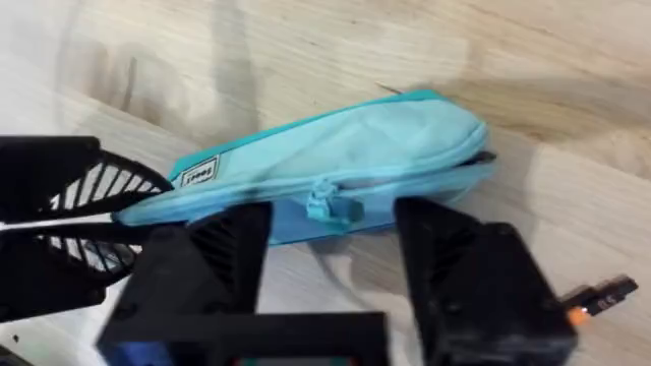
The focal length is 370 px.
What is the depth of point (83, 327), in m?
0.36
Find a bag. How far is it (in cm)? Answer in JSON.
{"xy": [388, 148], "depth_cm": 20.1}
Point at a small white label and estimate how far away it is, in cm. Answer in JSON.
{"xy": [201, 172], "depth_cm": 24.8}
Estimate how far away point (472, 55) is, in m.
0.24
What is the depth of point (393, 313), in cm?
27.6
